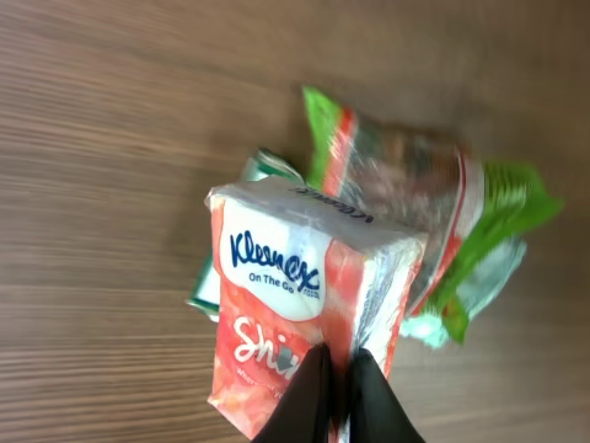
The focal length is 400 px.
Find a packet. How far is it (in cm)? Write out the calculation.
Pixel: (397, 170)
Endpoints: (308, 119), (487, 252)
Span in the image = √((487 - 308)² + (252 - 119)²) = 223 px
True span ≈ 13.3 cm
Distance = focal length · true span / span in the image = 400 · 13.3 / 223 = 23.9 cm
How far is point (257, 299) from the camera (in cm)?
10.2
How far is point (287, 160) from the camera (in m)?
0.24
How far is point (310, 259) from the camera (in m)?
0.09
